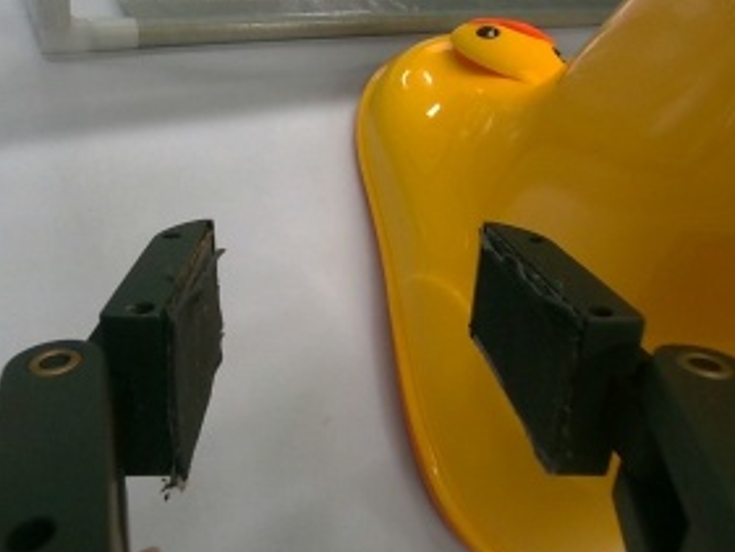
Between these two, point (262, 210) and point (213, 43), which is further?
point (213, 43)

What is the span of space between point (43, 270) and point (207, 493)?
79 millimetres

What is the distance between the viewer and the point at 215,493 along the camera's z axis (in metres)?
0.142

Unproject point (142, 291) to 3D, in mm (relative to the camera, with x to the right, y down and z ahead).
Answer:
(-33, 2, 80)

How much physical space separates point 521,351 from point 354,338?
0.092 m

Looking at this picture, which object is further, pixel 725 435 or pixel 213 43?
pixel 213 43

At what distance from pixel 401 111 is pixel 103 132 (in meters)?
0.106

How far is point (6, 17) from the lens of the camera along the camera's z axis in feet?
0.657

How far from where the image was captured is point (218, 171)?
0.198 m

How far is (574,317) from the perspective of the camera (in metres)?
0.081

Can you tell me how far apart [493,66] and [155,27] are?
0.425 feet

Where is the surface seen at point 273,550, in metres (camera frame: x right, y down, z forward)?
(-0.024, 0.069, 0.141)

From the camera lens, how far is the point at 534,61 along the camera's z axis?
209 mm

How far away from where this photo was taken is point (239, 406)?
0.513 ft

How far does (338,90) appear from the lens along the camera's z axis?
0.245 metres

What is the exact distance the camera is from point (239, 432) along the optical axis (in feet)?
0.501

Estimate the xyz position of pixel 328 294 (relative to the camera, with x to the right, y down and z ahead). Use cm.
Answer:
(-1.3, 0.6, 18.8)

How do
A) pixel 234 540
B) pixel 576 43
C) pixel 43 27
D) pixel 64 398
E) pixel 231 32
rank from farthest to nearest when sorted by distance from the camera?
pixel 576 43, pixel 231 32, pixel 43 27, pixel 234 540, pixel 64 398

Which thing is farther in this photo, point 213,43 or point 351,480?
point 213,43

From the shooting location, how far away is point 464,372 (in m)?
0.160

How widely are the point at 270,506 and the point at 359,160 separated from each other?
130 mm

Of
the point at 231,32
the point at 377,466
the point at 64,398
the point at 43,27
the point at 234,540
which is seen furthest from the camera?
the point at 231,32
